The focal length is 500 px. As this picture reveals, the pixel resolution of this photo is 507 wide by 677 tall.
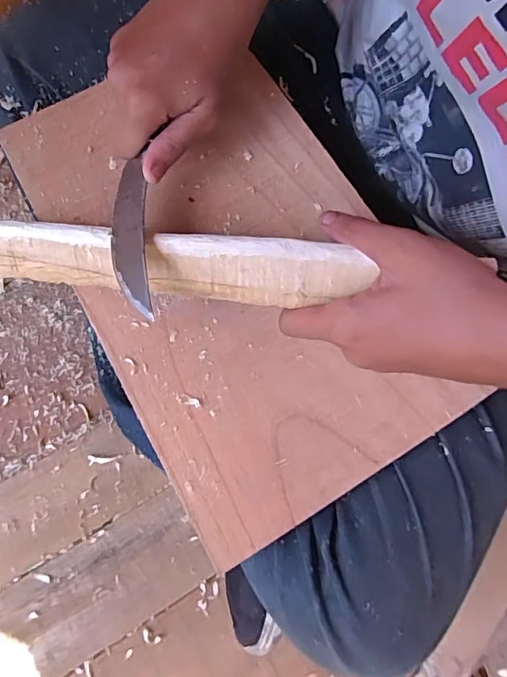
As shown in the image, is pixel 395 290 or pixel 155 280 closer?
pixel 395 290

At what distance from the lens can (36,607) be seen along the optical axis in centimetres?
50.0

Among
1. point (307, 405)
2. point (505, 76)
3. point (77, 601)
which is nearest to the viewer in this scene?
point (505, 76)

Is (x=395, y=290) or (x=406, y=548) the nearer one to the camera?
(x=395, y=290)

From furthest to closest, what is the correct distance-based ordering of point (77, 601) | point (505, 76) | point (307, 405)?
point (77, 601), point (307, 405), point (505, 76)

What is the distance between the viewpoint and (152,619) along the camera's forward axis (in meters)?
0.517

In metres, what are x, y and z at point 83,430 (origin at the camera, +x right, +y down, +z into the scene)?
(-0.177, 0.091, 0.522)

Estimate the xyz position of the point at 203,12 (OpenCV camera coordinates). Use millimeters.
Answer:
(-29, -189, 264)

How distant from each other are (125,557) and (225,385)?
0.285 meters

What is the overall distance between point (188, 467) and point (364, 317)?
5.38 inches

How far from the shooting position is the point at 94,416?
0.526 meters

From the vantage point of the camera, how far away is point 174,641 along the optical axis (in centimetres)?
51.8

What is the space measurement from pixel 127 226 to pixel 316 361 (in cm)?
14.7

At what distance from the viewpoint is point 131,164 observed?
0.299 metres

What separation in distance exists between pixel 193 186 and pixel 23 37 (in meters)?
0.185

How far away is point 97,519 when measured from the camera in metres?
0.517

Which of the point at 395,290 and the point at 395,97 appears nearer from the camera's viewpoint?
the point at 395,290

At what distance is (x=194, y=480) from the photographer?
1.032ft

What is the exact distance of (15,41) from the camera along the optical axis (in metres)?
0.340

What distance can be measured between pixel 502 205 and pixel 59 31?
0.342 meters

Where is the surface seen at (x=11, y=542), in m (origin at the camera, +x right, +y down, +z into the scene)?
(-0.236, 0.194, 0.500)

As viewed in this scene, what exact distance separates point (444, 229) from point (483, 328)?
0.387 feet

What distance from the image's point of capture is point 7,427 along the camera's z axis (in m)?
0.510
